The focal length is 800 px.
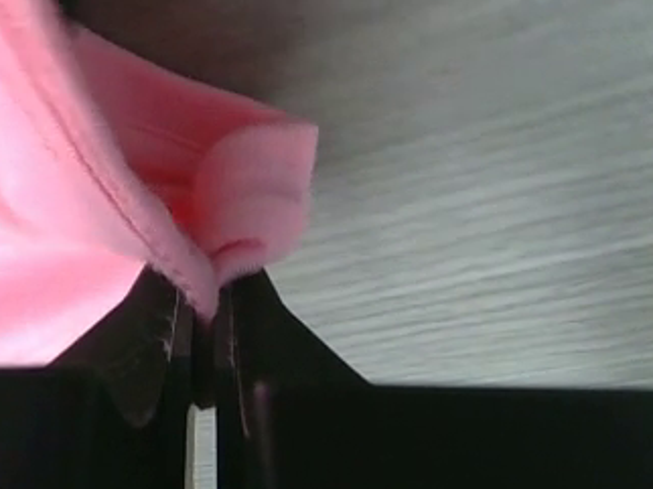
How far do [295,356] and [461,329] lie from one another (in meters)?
0.100

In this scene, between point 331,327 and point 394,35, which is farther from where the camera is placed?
point 331,327

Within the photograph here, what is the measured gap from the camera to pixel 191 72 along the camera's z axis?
0.502 ft

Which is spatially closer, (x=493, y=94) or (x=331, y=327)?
(x=493, y=94)

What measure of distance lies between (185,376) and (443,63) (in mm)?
84

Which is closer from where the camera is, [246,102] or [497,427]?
[497,427]

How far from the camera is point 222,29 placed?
0.147 metres

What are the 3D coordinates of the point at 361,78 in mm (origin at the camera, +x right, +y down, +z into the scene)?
(7, -31, 150)

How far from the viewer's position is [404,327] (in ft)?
0.610

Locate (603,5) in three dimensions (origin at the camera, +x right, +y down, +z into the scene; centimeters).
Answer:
(4.6, -4.0, 13.6)

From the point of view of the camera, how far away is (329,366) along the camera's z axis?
0.294 ft

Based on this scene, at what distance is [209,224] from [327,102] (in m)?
0.034

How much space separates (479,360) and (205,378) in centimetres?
10.1

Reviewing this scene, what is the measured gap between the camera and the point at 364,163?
0.161 meters

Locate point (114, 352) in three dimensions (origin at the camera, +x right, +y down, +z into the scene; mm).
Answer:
(-24, 12, 89)

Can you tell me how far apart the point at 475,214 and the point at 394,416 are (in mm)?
133

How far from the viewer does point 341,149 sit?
0.160 meters

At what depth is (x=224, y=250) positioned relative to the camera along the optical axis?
13.4 centimetres

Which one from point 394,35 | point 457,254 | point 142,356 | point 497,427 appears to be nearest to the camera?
point 497,427

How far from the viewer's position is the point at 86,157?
13.9 centimetres

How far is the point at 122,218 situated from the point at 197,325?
0.158ft

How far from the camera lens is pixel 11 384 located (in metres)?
0.034

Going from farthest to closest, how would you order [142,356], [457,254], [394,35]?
[457,254], [394,35], [142,356]
